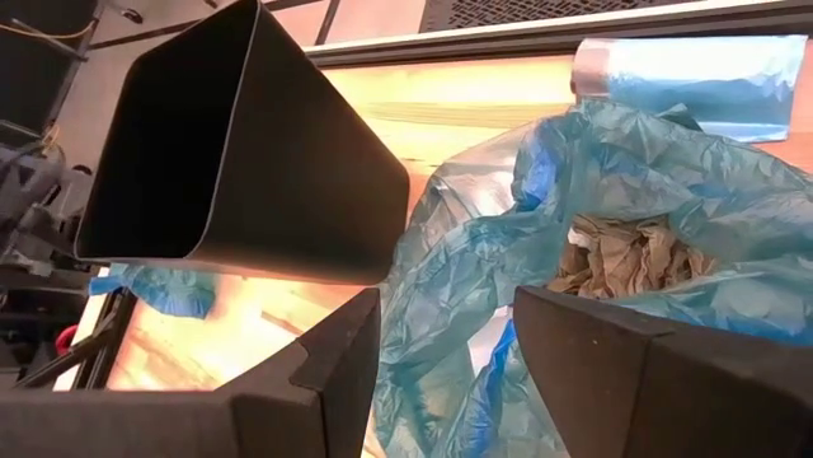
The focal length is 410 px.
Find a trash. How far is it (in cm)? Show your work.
Location: (175, 291)
Endpoints: (90, 283), (215, 296)
Apparent size = √((215 - 90)² + (296 - 283)²) = 126 px
True size ≈ 17.7 cm
Distance from the camera = focal length · true size / apparent size = 410 · 17.7 / 126 = 57.6 cm
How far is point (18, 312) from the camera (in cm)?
220.6
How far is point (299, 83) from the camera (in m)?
0.306
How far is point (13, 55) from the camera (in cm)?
356.0
